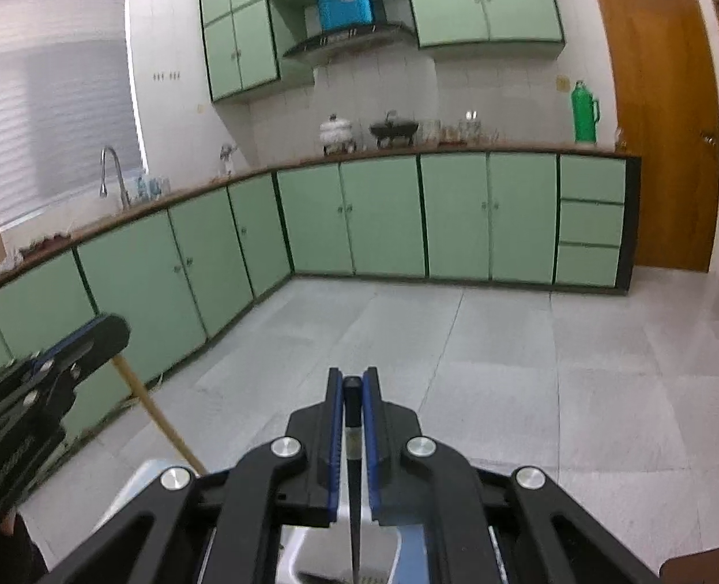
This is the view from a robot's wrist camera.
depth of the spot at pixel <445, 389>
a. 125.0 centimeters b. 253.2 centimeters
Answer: a.
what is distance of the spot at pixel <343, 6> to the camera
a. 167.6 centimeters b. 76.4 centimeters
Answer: a.
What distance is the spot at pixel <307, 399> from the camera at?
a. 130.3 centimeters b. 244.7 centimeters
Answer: a.
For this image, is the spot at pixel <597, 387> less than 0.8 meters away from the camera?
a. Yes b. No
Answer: b.
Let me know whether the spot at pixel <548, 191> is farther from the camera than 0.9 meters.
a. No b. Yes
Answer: b.
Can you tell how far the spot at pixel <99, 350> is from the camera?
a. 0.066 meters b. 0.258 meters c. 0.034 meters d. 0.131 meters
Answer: d.
